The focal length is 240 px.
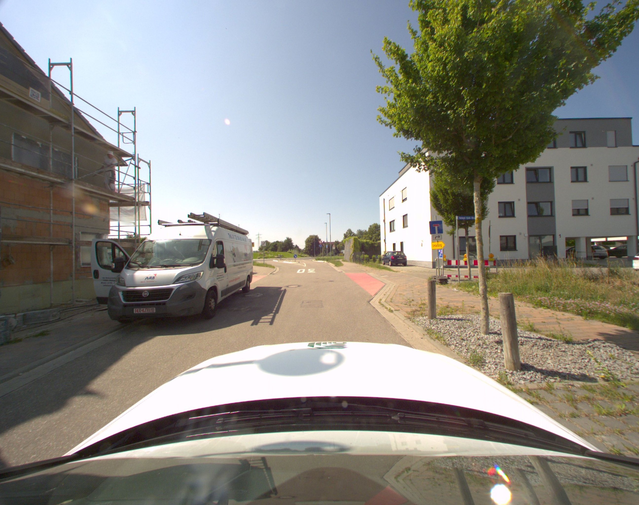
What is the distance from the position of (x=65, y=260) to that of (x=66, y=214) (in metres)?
1.65

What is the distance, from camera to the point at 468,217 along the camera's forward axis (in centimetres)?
1034

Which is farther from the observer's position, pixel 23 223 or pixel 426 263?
pixel 426 263

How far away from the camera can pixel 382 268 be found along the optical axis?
67.5ft

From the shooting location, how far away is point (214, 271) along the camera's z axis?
20.0 ft

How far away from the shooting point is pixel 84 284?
9.41 m

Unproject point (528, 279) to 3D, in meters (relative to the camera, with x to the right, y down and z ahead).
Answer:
(6.22, 0.86, 7.26)

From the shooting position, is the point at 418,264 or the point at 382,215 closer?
the point at 418,264

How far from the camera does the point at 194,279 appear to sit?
5.22 meters

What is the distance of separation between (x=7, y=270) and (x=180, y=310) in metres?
6.74

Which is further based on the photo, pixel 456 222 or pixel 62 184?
pixel 456 222

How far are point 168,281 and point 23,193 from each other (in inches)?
278

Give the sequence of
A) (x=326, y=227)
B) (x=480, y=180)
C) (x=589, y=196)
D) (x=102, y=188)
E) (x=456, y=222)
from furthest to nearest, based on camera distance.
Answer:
1. (x=326, y=227)
2. (x=589, y=196)
3. (x=456, y=222)
4. (x=102, y=188)
5. (x=480, y=180)

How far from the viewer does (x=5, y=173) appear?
7.14 meters

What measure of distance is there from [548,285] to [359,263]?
22473mm

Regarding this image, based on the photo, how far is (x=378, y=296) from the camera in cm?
843

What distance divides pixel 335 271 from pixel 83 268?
49.0 ft

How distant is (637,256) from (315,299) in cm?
1614

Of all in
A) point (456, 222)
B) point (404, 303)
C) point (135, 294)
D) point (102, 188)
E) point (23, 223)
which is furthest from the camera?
point (456, 222)

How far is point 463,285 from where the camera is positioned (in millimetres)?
9110

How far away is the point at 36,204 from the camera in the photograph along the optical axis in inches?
310

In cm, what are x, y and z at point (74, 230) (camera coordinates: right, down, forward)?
(-945, -75, 905)

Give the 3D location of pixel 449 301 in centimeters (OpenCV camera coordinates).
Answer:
(361, 143, 687)
